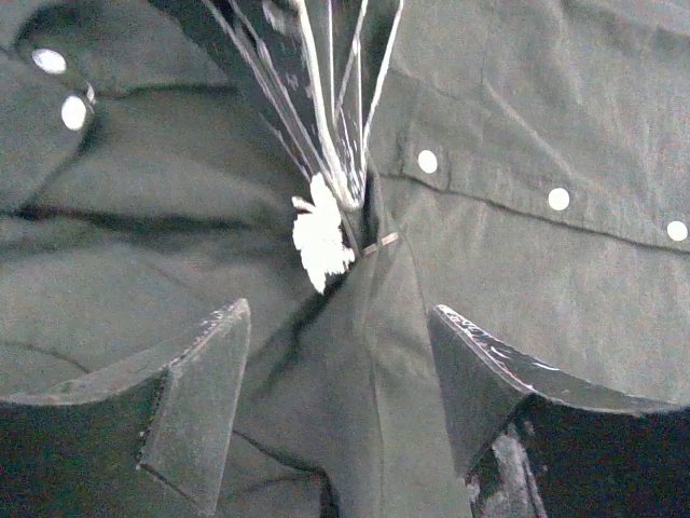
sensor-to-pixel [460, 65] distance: 26.5 cm.
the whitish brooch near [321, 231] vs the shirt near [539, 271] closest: The whitish brooch.
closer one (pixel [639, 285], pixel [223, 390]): Pixel [223, 390].
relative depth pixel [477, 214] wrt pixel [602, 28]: -3.9 cm.
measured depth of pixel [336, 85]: 13.2 cm.
